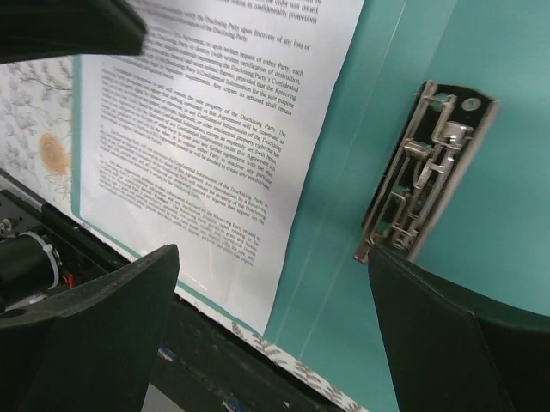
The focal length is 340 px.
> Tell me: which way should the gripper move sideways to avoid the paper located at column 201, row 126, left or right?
right
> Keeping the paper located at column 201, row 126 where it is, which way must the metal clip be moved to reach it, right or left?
left
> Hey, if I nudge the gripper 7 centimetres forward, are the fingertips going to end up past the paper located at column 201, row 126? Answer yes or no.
no
